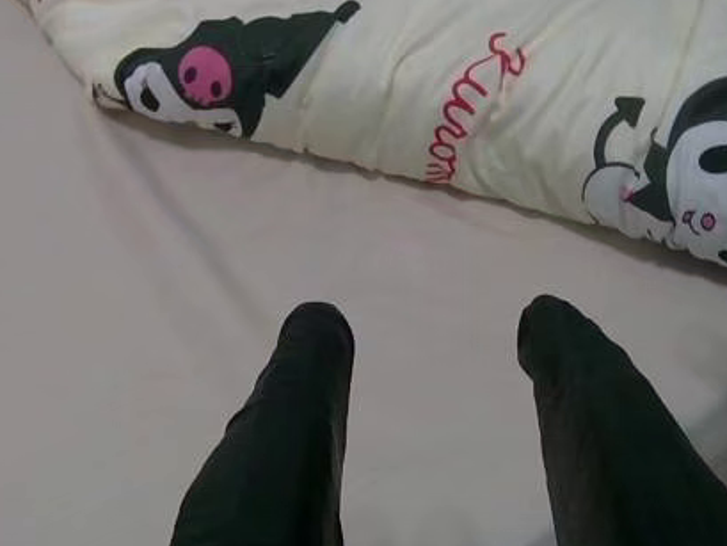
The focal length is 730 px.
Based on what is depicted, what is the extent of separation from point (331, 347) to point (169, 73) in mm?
466

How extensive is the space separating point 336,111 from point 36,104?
295 millimetres

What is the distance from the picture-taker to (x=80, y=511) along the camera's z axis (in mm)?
422

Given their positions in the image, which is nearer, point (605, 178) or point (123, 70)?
point (605, 178)

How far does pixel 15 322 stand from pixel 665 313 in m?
0.429

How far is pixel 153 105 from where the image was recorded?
540mm

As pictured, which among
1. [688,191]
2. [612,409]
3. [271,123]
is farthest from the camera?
[271,123]

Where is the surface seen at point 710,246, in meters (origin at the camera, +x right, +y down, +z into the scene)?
(0.208, -0.016, 0.430)

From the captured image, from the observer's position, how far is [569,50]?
1.471ft

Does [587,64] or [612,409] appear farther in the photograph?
[587,64]

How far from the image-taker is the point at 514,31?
18.17 inches

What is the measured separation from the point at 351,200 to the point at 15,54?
0.375 metres

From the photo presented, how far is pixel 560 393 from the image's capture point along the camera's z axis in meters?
0.087

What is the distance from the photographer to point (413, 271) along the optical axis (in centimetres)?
49.0

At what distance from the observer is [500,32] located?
462 millimetres

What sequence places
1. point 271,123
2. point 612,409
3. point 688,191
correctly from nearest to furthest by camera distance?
point 612,409, point 688,191, point 271,123

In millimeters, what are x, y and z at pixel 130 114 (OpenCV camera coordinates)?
(-194, -132, 603)

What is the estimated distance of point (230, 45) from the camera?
0.493 metres

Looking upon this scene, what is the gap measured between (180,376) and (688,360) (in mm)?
314

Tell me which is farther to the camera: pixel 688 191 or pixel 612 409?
pixel 688 191

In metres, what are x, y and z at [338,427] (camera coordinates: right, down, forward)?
(-0.003, 0.018, 0.085)

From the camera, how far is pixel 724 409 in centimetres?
43.1

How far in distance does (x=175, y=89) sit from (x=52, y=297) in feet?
0.552
